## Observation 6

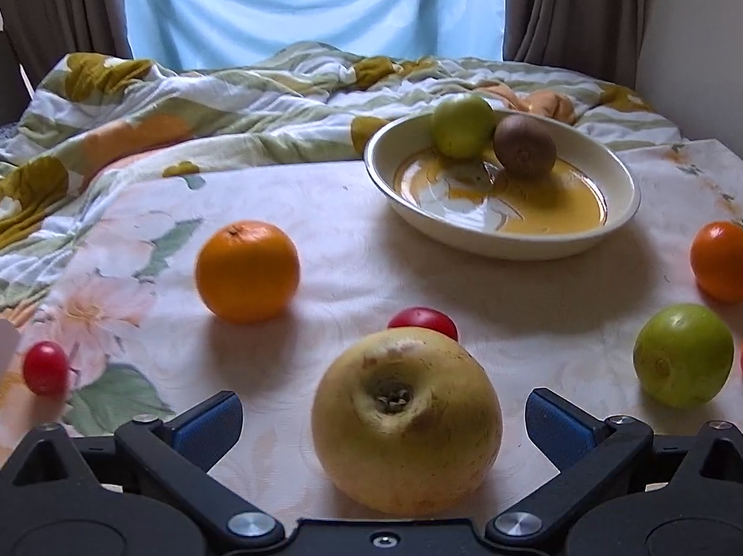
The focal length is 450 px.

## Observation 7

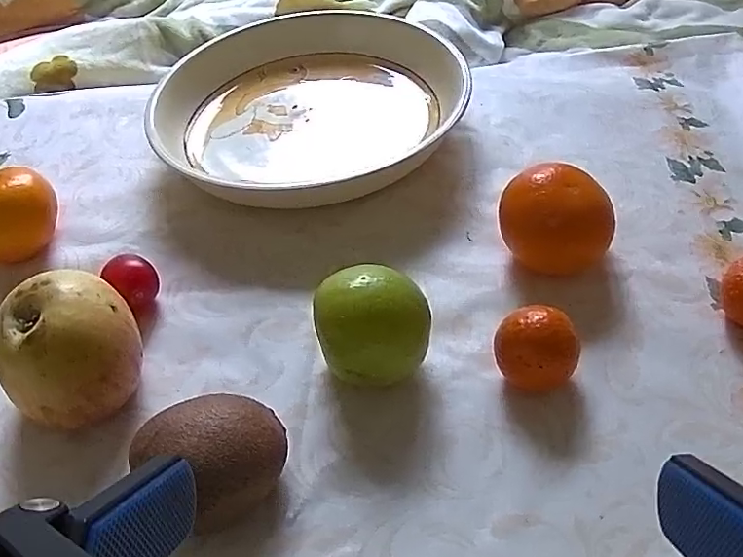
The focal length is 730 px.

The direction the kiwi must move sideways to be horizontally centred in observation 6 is left.
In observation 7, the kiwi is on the left.
